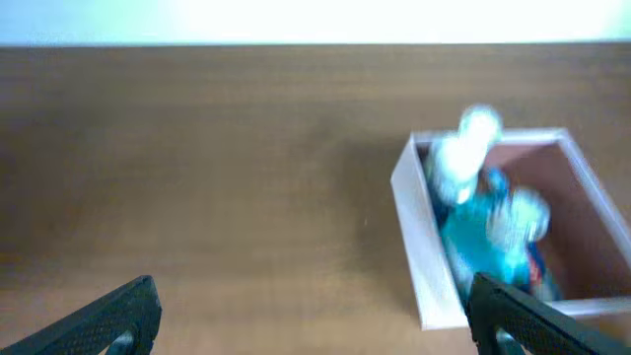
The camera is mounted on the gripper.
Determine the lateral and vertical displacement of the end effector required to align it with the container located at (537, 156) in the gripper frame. Move the gripper 28.4 centimetres right and 8.2 centimetres down.
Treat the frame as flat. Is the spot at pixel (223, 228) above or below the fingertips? The spot at pixel (223, 228) appears above the fingertips in the frame.
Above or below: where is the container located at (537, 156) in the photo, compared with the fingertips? The container located at (537, 156) appears above the fingertips in the photo.
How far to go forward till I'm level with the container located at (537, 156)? Roughly 30.9 centimetres.
